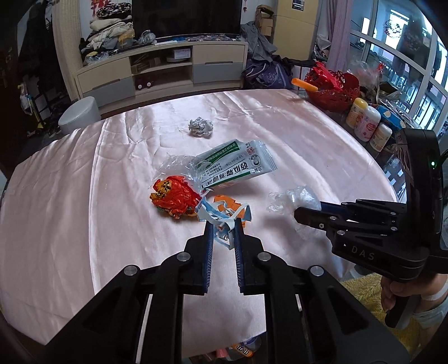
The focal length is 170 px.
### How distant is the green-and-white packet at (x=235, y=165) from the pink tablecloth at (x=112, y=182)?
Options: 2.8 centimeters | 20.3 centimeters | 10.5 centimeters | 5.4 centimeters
20.3 centimeters

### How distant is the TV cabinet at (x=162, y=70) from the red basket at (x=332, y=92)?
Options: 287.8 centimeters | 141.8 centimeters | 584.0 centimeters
141.8 centimeters

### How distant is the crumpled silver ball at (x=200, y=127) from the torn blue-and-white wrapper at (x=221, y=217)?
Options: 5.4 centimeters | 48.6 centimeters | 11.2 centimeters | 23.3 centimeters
23.3 centimeters

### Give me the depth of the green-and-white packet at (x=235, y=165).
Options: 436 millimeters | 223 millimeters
223 millimeters

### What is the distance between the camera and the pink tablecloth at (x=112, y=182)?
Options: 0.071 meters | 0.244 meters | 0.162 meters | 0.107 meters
0.244 meters

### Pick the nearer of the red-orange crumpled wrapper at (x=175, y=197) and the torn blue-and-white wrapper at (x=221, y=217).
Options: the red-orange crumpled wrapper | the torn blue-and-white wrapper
the torn blue-and-white wrapper

